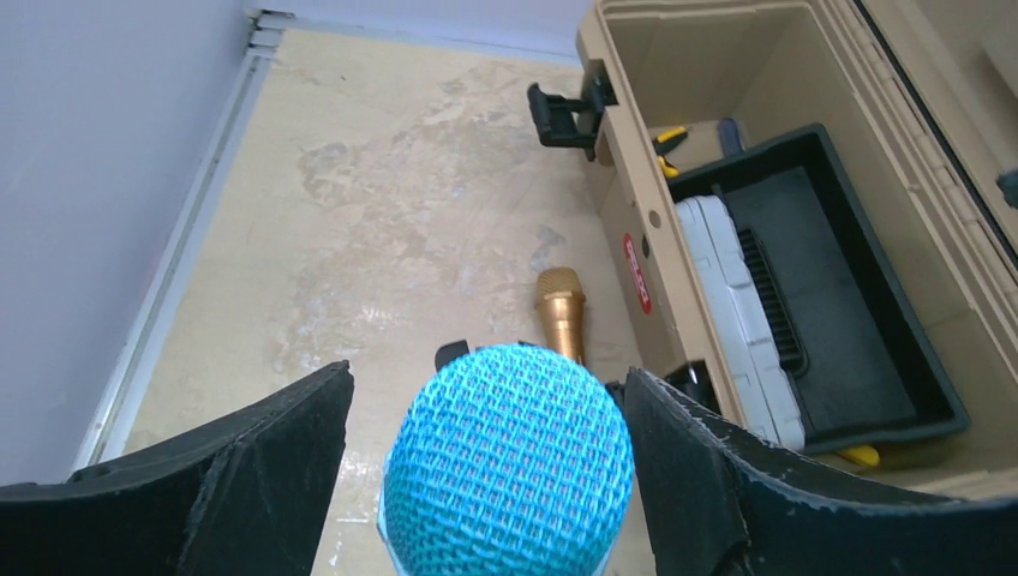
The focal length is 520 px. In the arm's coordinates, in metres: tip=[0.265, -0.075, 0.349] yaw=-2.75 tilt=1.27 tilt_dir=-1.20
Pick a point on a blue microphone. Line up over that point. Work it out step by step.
Blue microphone: pixel (507, 485)
Going straight down, the gripper lands at: (489, 377)
Offset right in the image ≈ 0.003 m
Offset up in the image ≈ -0.032 m
Image right, in the arm's axes = (cos(yaw), sin(yaw)) = (cos(-2.75), sin(-2.75)) = (-0.924, -0.382)
Image up, in the arm's axes = (-sin(yaw), cos(yaw)) = (0.382, -0.924)
Move = offset right × image right + offset up × image up = 0.003 × (-0.924, -0.382) + (-0.032) × (0.382, -0.924) = (-0.015, 0.028) m
Target = tip + move = (0.265, -0.075) + (-0.015, 0.028) = (0.250, -0.047) m
Distance to move = √((-0.015)² + 0.028²) = 0.032 m
Already lined up (within 0.02 m)? 0.032 ≥ 0.02, so no
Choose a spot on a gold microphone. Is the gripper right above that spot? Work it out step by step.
Gold microphone: pixel (560, 293)
Going straight down, the gripper lands at: (489, 377)
Offset right in the image ≈ 0.069 m
Offset up in the image ≈ 0.157 m
Image right, in the arm's axes = (cos(yaw), sin(yaw)) = (cos(-2.75), sin(-2.75)) = (-0.924, -0.382)
Image up, in the arm's axes = (-sin(yaw), cos(yaw)) = (0.382, -0.924)
Move = offset right × image right + offset up × image up = 0.069 × (-0.924, -0.382) + 0.157 × (0.382, -0.924) = (-0.004, -0.171) m
Target = tip + move = (0.265, -0.075) + (-0.004, -0.171) = (0.261, -0.246) m
Distance to move = √((-0.004)² + (-0.171)²) = 0.171 m
Lined up (within 0.02 m)? 0.171 ≥ 0.02, so no
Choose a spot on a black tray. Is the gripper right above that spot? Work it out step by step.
Black tray: pixel (870, 384)
Going straight down, the gripper lands at: (489, 377)
Offset right in the image ≈ 0.330 m
Offset up in the image ≈ 0.069 m
Image right, in the arm's axes = (cos(yaw), sin(yaw)) = (cos(-2.75), sin(-2.75)) = (-0.924, -0.382)
Image up, in the arm's axes = (-sin(yaw), cos(yaw)) = (0.382, -0.924)
Move = offset right × image right + offset up × image up = 0.330 × (-0.924, -0.382) + 0.069 × (0.382, -0.924) = (-0.279, -0.190) m
Target = tip + move = (0.265, -0.075) + (-0.279, -0.190) = (-0.014, -0.265) m
Distance to move = √((-0.279)² + (-0.190)²) = 0.338 m
Lined up (within 0.02 m)? 0.338 ≥ 0.02, so no
